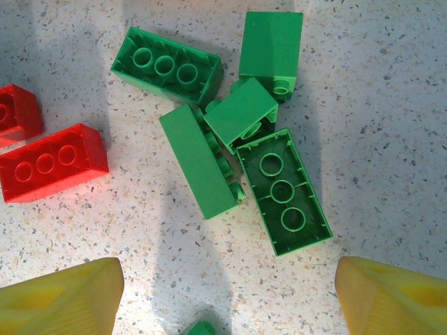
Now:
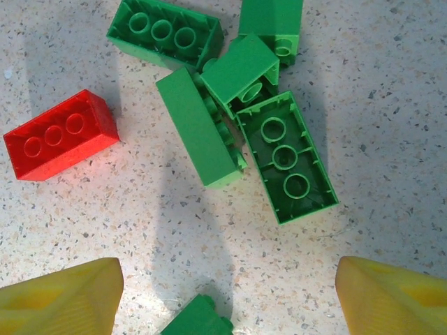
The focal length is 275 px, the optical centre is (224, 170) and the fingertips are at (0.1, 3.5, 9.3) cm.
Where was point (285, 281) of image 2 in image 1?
[281, 307]
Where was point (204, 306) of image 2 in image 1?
[204, 331]
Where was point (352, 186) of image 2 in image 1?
[345, 217]
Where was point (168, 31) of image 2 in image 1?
[171, 67]
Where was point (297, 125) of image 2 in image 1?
[294, 160]
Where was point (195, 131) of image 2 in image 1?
[196, 164]
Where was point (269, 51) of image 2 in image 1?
[269, 95]
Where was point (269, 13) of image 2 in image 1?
[268, 56]
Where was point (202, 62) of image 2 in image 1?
[204, 98]
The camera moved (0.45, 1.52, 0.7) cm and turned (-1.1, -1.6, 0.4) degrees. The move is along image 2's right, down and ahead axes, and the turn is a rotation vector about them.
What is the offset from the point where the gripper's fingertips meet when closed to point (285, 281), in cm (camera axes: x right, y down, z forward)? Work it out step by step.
In image 1: (281, 307)
Lens distortion: small
Corrected for the turn = (281, 307) rotated by (1.1, 1.6, -0.4) degrees = (289, 301)
Shift in y = 301 - 281 = 20 px
Pixels from centre = 301 - 170 = 131 px
Depth = (focal length * move down - pixels from centre * move ahead) / shift = (275 * 1.52 - 131 * 0.7) / 20 = (418 - 91.7) / 20 = 326.3 / 20 = 16.3 cm
Right of the camera = (x - centre x) * depth / focal length = (285 - 224) * 16.3 / 275 = 3.6 cm
Down from the camera = (y - centre y) * depth / focal length = (281 - 170) * 16.3 / 275 = 6.6 cm
Offset = (right, down, depth) - fingertips = (3.6, 6.6, 16.3) - (0.1, 3.5, 9.3) = (3.5, 3.1, 7.0) cm
Between the fingers? no
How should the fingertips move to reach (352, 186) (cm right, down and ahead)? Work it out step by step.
In image 1: (345, 217)
Lens distortion: small
Corrected for the turn = (345, 217) rotated by (1.1, 1.6, -0.4) degrees = (354, 211)
Shift in y = 211 - 186 = 25 px
Pixels from centre = 211 - 170 = 41 px
Depth = (focal length * move down - pixels from centre * move ahead) / shift = (275 * 1.52 - 41 * 0.7) / 25 = (418 - 28.7) / 25 = 389.3 / 25 = 15.6 cm
Right of the camera = (x - centre x) * depth / focal length = (352 - 224) * 15.6 / 275 = 7.3 cm
Down from the camera = (y - centre y) * depth / focal length = (186 - 170) * 15.6 / 275 = 0.9 cm
Offset = (right, down, depth) - fingertips = (7.3, 0.9, 15.6) - (0.1, 3.5, 9.3) = (7.2, -2.6, 6.3) cm
Between the fingers? no
